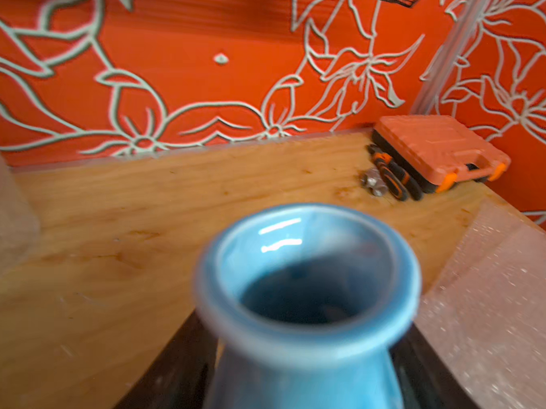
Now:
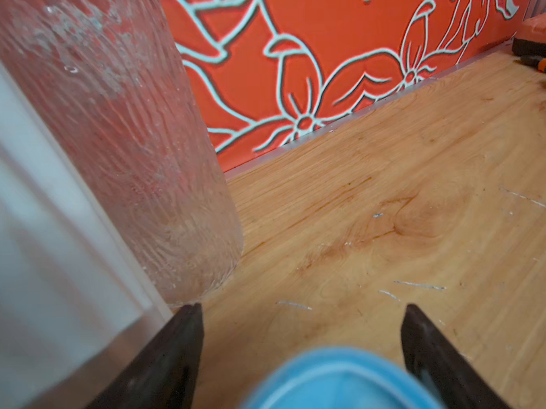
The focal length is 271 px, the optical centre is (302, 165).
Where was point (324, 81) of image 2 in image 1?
[168, 114]
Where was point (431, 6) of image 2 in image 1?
[298, 81]
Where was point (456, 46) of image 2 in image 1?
[330, 117]
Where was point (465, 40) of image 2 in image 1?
[341, 114]
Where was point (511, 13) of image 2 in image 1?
[395, 104]
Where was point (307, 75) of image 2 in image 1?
[147, 106]
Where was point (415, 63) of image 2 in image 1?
[280, 121]
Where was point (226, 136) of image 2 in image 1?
[47, 135]
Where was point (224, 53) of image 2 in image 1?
[48, 71]
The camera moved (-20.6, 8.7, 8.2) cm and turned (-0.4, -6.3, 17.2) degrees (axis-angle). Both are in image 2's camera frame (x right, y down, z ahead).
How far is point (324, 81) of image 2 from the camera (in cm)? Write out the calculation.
Same point in image 1: (168, 114)
Lens distortion: small
Without the rotation = (168, 114) rotated by (0.4, 6.3, -17.2) degrees = (194, 150)
Shift in x = 194 - 324 = -130 px
Pixels from centre = 194 - 302 = -108 px
Depth = (focal length * move right - pixels from centre * move ahead) / shift = (271 * (-20.6) - (-108) * 8.2) / (-130) = (-5582.6 - (-885.6)) / (-130) = -4697 / (-130) = 36.1 cm
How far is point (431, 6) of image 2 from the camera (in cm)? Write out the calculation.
Same point in image 1: (298, 81)
Lens distortion: small, but non-square pixels can throw off triangulation
Estimated depth ≈ 43.7 cm
